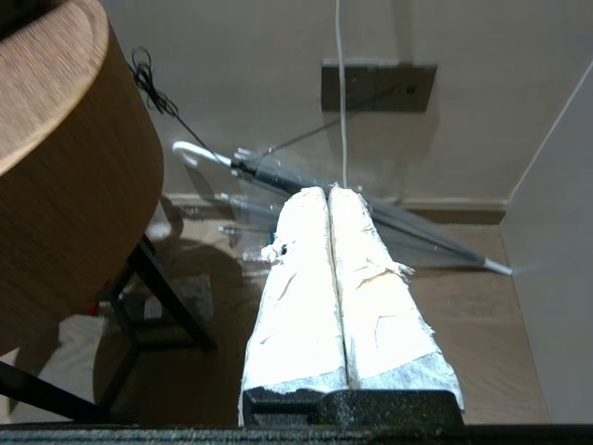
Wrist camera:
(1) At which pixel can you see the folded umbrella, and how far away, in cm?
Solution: (414, 227), 78.0 centimetres
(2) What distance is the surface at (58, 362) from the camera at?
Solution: 75.0 centimetres.
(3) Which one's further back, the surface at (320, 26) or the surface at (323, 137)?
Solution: The surface at (323, 137).
